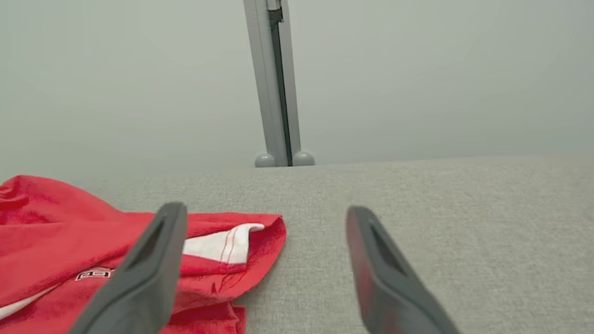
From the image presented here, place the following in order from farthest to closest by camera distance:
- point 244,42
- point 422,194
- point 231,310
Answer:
point 244,42
point 422,194
point 231,310

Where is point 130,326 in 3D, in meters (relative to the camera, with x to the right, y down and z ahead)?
(-0.030, 0.029, 0.070)

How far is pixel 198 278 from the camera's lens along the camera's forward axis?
0.254m

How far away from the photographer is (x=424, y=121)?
2.262 feet

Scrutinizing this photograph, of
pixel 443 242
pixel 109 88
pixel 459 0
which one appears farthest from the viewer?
pixel 109 88

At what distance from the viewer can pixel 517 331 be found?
0.227 meters

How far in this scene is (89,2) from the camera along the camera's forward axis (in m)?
0.653

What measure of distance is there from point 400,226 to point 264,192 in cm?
13.7

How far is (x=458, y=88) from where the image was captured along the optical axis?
66.0 centimetres

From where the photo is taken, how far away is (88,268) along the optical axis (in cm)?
25.4

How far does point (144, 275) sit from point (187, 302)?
159 millimetres

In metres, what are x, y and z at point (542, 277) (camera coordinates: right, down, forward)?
(0.157, 0.071, 0.262)

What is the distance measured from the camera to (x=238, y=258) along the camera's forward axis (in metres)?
0.259

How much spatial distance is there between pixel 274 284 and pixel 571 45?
1.947ft

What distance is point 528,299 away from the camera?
0.810 ft

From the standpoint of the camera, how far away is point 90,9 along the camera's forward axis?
25.88 inches

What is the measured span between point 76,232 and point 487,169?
1.197ft

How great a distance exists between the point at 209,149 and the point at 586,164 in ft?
1.850

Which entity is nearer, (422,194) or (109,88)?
(422,194)

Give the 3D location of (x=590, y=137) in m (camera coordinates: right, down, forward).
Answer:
(0.468, -0.047, 0.670)

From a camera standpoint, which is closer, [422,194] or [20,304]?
[20,304]

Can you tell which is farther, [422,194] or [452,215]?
[422,194]

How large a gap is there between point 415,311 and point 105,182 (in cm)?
47.2
